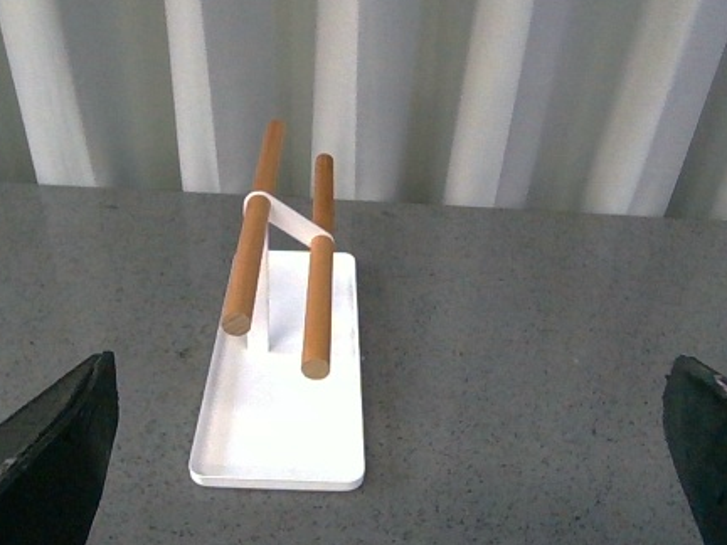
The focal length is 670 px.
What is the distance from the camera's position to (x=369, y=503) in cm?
40.3

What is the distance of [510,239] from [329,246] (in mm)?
292

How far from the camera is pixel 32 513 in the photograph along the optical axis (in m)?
0.075

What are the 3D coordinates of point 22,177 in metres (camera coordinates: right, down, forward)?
(-0.393, -0.109, 0.747)

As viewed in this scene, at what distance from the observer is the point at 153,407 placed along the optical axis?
0.452m

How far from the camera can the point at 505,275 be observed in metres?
0.618

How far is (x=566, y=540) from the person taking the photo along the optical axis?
39.4cm

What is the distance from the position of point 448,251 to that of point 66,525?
57.6 cm

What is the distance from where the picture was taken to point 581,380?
50.7 centimetres

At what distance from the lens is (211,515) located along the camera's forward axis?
1.273ft

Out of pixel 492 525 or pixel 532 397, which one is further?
pixel 532 397

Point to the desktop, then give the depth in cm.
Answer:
[527, 384], 49.9 cm

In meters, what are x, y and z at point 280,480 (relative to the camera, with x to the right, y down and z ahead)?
(-0.050, 0.123, 0.403)

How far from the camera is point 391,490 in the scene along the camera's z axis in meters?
0.412

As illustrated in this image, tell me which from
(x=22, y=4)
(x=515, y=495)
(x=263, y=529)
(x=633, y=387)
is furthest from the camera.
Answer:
(x=22, y=4)

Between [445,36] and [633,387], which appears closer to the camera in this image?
[633,387]

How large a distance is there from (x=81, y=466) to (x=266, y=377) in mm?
399

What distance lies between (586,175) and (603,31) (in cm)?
15.9
